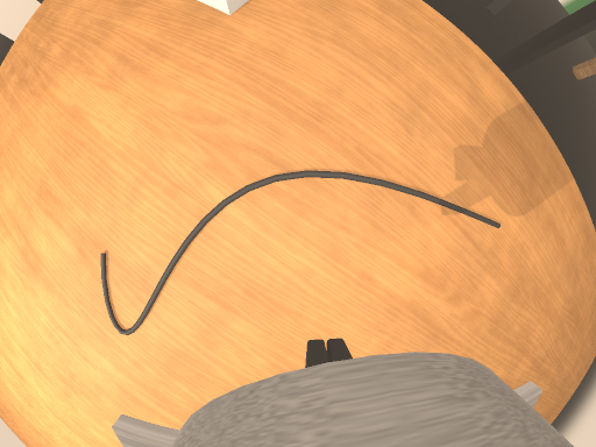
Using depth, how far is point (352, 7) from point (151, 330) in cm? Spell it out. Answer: Thirty-five centimetres.
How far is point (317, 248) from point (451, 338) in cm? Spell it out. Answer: Seventeen centimetres.
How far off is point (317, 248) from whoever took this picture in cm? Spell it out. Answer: Nineteen centimetres.
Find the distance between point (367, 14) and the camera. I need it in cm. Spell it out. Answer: Eighteen centimetres.
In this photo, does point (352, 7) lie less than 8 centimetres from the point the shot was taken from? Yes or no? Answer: No.
